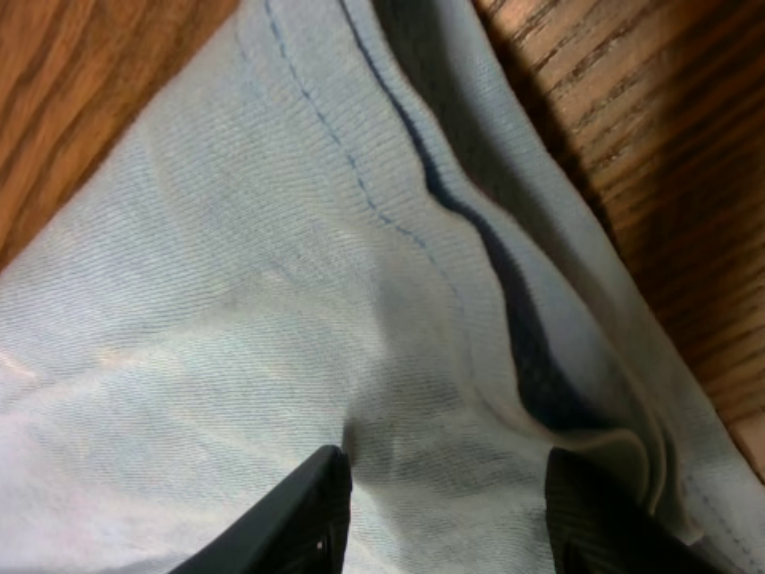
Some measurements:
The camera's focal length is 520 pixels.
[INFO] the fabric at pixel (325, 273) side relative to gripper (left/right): Left
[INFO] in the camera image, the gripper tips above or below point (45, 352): Below
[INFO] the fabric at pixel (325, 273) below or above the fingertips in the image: Above
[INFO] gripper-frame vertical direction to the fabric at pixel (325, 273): Up
